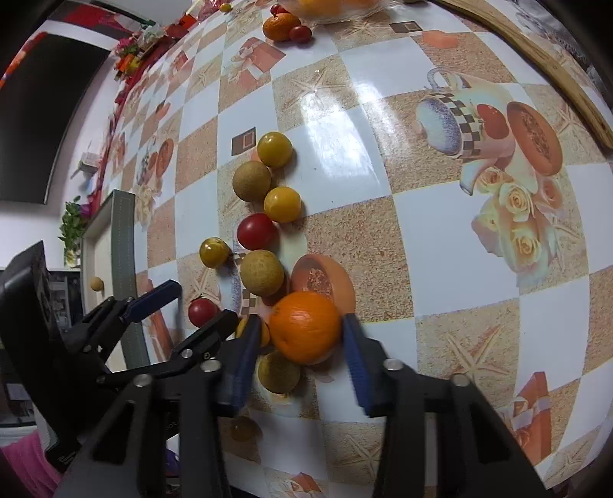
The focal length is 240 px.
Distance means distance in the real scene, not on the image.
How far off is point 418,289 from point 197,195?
0.612 ft

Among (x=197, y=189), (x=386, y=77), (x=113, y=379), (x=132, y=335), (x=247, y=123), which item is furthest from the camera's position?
(x=132, y=335)

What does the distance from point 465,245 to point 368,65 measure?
14.0 centimetres

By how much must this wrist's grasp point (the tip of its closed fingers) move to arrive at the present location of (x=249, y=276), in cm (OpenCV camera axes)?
(-3.0, -2.8, 0.1)

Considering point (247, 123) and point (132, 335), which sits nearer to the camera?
point (247, 123)

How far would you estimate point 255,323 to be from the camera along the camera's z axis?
0.110 m

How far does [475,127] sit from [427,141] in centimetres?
3.5

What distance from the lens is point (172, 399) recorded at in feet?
0.208

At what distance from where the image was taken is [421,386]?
0.062m

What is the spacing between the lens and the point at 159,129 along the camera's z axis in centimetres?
24.7

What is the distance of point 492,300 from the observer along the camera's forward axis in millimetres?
90

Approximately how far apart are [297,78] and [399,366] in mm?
203

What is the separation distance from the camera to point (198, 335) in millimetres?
130

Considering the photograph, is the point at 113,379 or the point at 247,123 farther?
the point at 247,123

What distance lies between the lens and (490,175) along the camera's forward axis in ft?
0.296

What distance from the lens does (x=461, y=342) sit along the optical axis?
0.319 feet

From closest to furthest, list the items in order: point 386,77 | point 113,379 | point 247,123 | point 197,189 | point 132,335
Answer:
point 113,379 → point 386,77 → point 247,123 → point 197,189 → point 132,335

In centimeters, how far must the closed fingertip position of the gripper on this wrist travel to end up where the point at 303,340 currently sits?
2.5

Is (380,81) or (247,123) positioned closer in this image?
(380,81)

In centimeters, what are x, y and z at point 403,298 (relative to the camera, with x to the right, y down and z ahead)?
(5.4, 1.9, 11.4)

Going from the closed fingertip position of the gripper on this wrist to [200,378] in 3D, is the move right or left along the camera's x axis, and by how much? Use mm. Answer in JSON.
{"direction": "left", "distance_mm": 35}

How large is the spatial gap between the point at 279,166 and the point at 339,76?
0.283 feet

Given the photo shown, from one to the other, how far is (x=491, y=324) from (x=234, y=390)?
0.124 m

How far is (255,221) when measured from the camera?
138 millimetres

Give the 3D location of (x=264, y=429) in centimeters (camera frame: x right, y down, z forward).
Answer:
(-2.9, 13.3, 15.2)

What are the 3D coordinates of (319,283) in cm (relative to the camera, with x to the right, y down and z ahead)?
(1.1, 1.3, 13.6)

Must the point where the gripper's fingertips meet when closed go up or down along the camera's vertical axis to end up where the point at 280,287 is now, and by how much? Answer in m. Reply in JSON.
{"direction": "up", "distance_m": 0.020}
